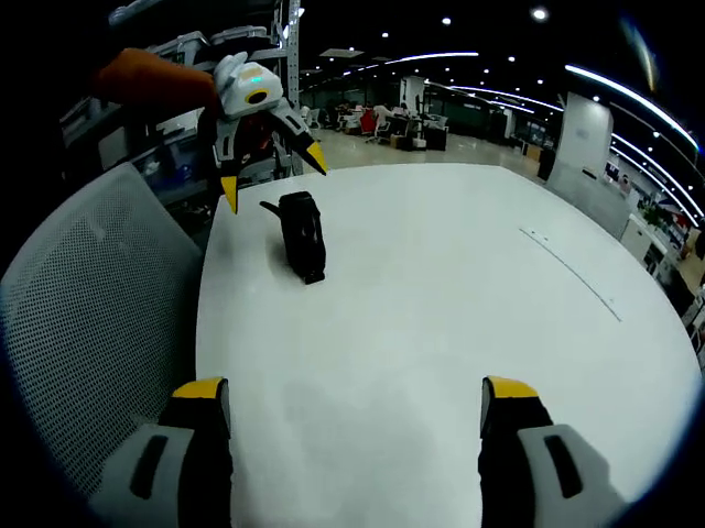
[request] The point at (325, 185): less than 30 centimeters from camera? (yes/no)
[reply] No.
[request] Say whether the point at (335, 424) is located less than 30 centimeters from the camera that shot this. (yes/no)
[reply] Yes.
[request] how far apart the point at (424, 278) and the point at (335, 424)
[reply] Somewhere around 19.6 centimeters.
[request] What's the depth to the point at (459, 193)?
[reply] I'd estimate 52.1 centimeters.
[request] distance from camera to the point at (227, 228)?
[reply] Somewhere near 38.1 centimeters.
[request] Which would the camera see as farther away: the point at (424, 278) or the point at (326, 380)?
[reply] It would be the point at (424, 278).
